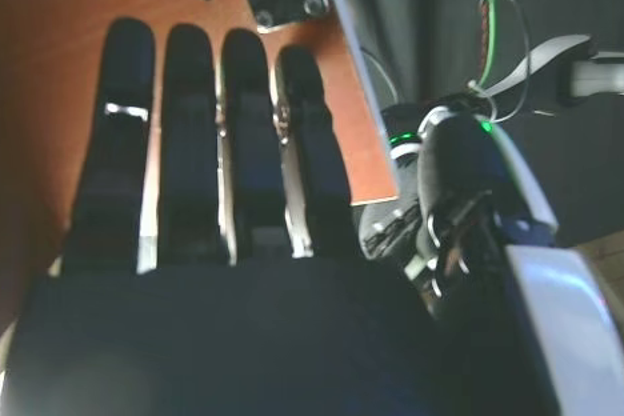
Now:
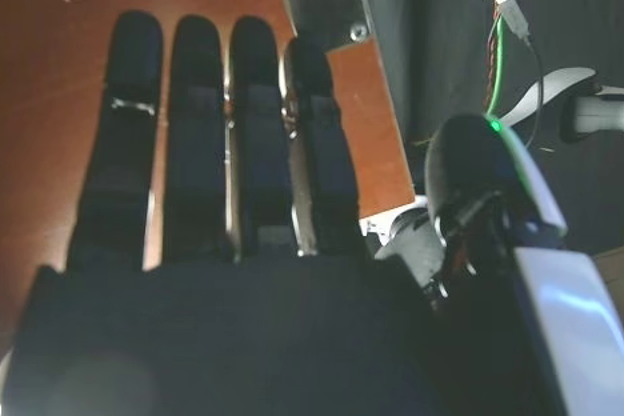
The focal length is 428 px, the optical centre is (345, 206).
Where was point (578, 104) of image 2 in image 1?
[573, 69]
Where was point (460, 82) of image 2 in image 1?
[468, 59]
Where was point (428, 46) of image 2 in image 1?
[436, 24]
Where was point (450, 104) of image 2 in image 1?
[458, 81]
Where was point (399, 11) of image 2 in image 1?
out of view
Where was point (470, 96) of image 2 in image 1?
[478, 73]
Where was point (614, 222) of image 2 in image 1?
out of view
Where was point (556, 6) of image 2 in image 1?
out of view
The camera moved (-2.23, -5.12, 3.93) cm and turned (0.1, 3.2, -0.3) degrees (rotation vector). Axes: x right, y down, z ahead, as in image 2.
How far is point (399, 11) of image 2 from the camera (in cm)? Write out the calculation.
Match in image 1: out of view, so can't triangulate
Estimated depth ≈ 71.4 cm
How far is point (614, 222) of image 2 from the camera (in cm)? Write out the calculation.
Match in image 1: out of view, so can't triangulate
Estimated depth ≈ 105.2 cm
